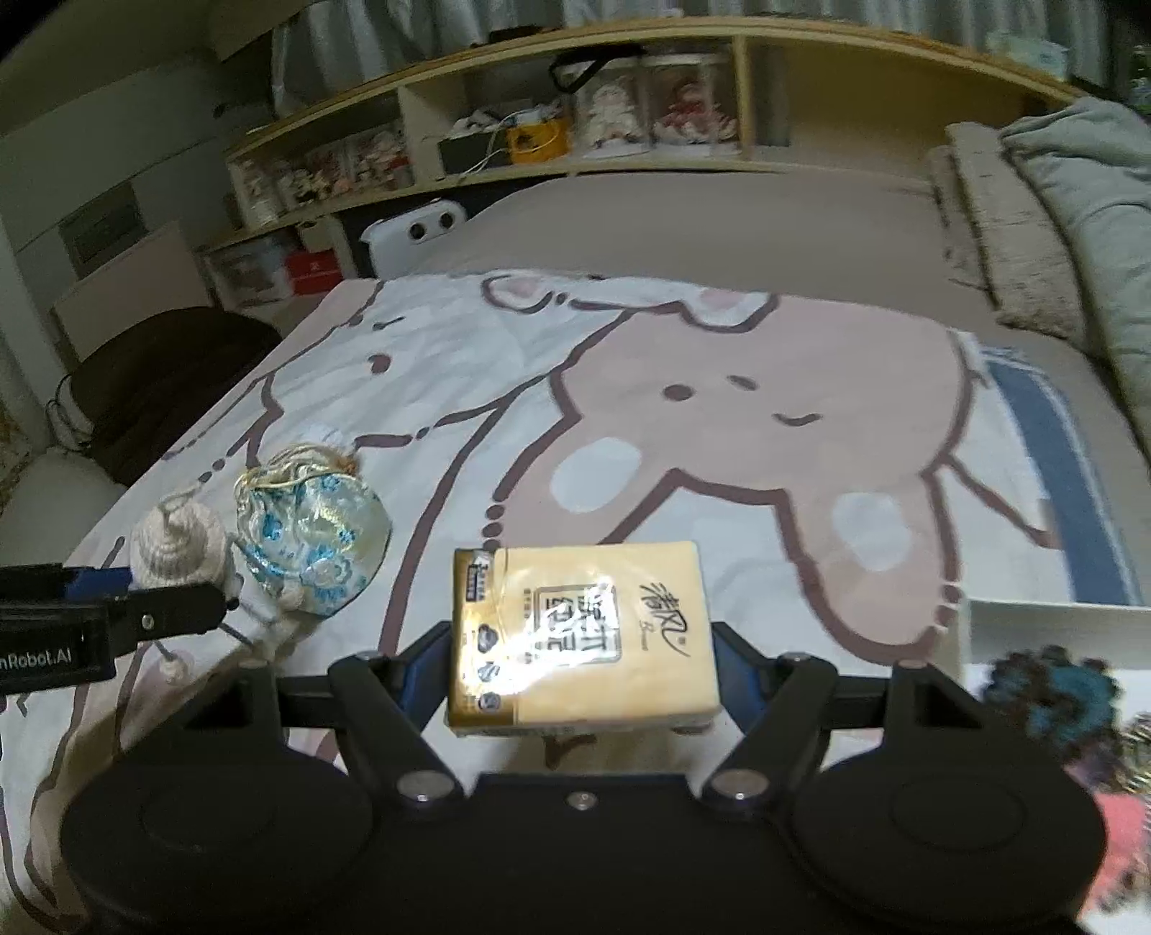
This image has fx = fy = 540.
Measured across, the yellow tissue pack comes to six centimetres.
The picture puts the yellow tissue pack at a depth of twelve centimetres.
